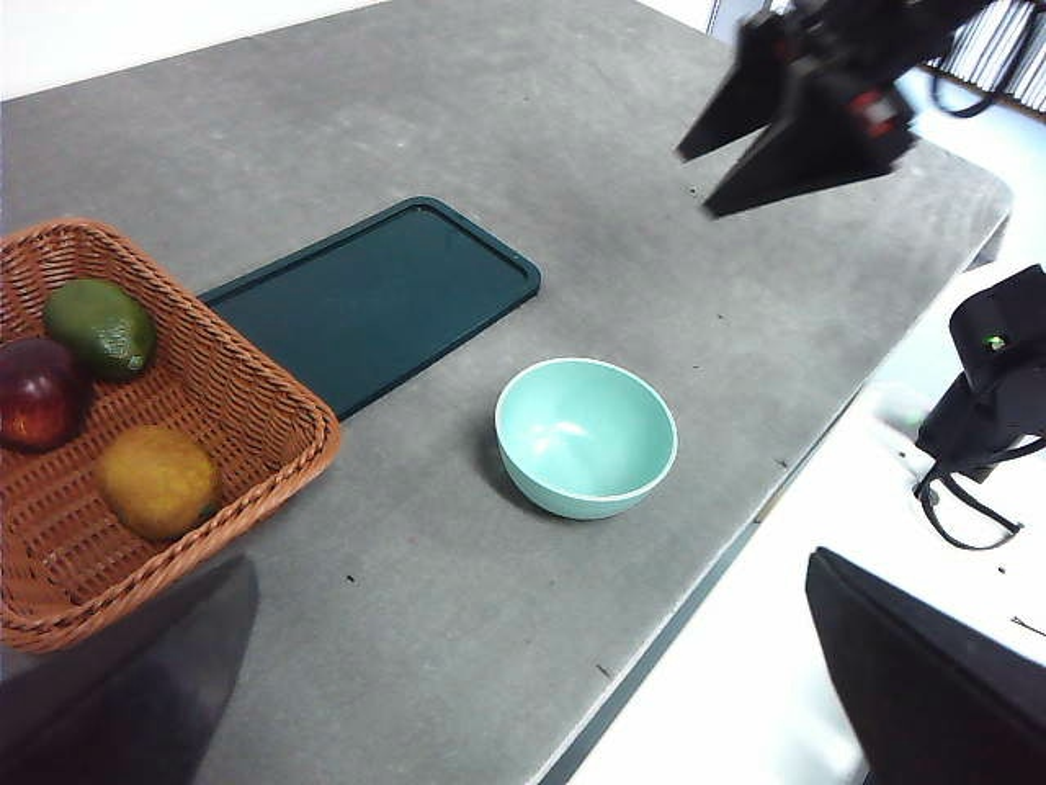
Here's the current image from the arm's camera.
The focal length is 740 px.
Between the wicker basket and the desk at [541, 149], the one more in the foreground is the wicker basket.
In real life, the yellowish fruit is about 7.4 cm long.
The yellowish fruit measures 5.0 cm across.
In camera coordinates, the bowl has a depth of 53.4 cm.
